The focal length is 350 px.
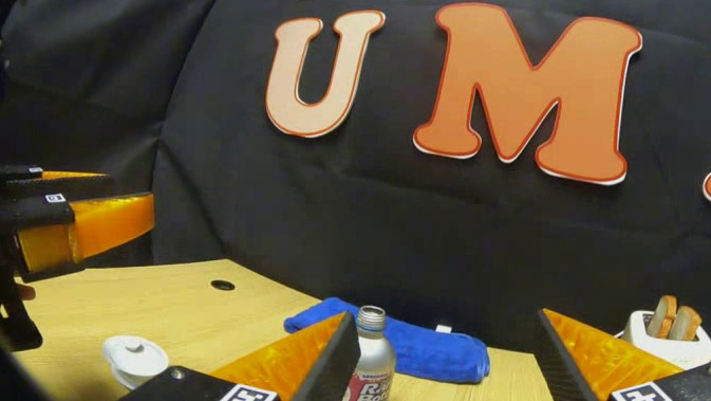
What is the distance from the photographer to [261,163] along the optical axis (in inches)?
27.94

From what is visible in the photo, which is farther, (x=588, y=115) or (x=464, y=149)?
(x=464, y=149)

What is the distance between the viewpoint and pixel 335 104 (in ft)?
2.009

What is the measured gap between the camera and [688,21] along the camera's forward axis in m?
0.273

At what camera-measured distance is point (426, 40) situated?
525 millimetres

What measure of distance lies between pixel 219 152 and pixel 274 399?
765 mm

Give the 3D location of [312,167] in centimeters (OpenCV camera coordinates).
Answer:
(-8.4, -6.9, 64.4)

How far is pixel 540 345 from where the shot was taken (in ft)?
0.377

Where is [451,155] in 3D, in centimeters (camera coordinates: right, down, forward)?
(15.0, -8.1, 51.3)

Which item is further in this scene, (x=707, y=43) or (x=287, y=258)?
(x=287, y=258)

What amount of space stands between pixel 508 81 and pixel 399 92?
187mm

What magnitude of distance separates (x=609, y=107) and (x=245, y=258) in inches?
31.18

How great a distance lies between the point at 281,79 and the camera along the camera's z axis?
0.676 m

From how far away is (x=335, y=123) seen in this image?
61.0cm

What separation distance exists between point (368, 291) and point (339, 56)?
0.511m

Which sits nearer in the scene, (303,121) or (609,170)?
(609,170)

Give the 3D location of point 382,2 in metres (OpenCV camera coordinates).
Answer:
(0.030, -0.439, 0.567)

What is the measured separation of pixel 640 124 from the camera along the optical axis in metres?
0.352

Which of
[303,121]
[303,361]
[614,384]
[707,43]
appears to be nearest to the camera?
[614,384]

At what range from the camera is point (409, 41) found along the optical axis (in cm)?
54.1

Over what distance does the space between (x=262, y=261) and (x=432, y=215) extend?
40.3 centimetres

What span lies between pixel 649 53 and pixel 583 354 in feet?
1.782

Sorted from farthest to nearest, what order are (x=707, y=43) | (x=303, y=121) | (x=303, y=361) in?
(x=303, y=121) > (x=707, y=43) > (x=303, y=361)
